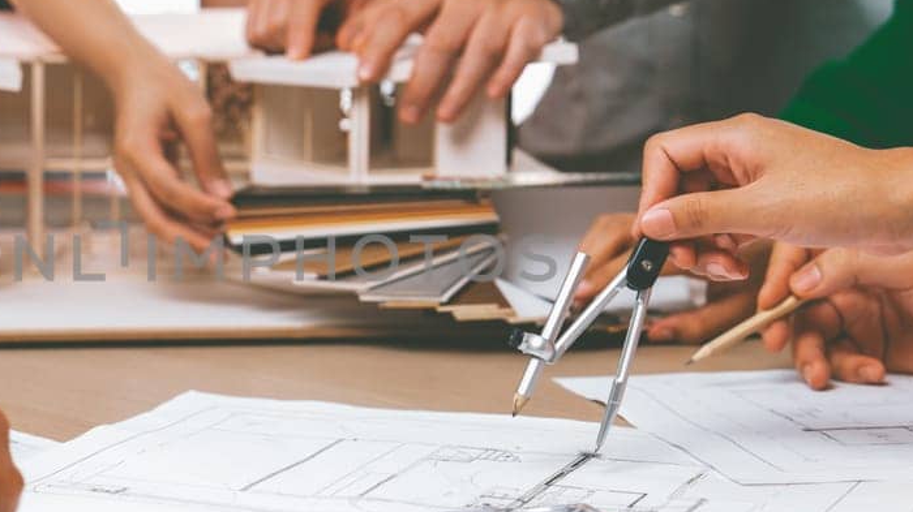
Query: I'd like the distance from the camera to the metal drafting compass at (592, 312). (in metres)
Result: Looks like 1.612 metres.
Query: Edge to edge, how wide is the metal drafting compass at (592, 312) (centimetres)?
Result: Looks like 5.7 centimetres.
